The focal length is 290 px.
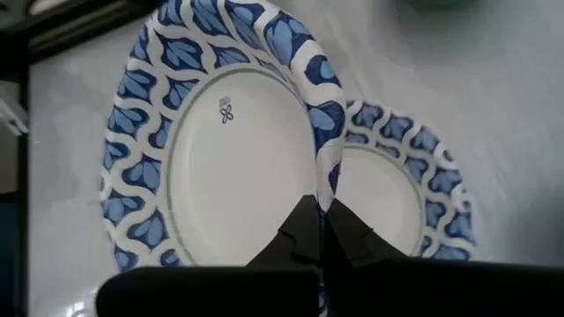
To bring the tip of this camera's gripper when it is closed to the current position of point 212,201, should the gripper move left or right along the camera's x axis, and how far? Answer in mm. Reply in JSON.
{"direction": "left", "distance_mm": 55}

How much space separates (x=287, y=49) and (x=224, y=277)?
9.1cm

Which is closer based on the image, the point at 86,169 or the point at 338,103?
the point at 338,103

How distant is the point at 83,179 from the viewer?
37.3 cm

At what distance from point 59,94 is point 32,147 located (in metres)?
0.085

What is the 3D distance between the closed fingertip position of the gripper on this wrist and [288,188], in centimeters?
3.5

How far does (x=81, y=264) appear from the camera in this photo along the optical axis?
342mm

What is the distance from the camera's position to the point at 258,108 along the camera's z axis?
6.26 inches

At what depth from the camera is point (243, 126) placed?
0.164 metres

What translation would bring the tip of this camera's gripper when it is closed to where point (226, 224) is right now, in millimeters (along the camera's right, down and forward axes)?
(-45, 20, 57)

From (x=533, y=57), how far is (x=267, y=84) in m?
0.360

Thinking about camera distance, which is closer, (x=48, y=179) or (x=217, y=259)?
(x=217, y=259)

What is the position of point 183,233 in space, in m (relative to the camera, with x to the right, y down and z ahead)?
(-0.064, 0.047, 0.178)

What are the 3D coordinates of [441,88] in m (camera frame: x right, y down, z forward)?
(0.190, -0.086, 0.343)

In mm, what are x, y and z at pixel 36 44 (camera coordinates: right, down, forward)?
(-387, -179, 435)

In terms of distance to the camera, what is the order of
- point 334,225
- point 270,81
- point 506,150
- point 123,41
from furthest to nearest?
point 123,41
point 506,150
point 270,81
point 334,225

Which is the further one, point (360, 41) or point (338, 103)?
point (360, 41)

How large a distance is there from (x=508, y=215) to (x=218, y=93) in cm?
30.1

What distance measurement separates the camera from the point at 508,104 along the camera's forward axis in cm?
31.9

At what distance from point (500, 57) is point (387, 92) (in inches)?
5.48

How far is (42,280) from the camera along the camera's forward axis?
13.60 inches

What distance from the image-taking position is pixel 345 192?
0.982ft

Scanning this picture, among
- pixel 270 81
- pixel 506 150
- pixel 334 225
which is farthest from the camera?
pixel 506 150

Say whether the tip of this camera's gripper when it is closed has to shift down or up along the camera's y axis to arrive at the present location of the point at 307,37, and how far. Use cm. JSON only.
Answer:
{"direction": "up", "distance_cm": 6.4}

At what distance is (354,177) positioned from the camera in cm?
30.0

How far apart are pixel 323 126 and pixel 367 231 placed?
1.40 inches

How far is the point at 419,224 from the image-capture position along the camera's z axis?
0.869ft
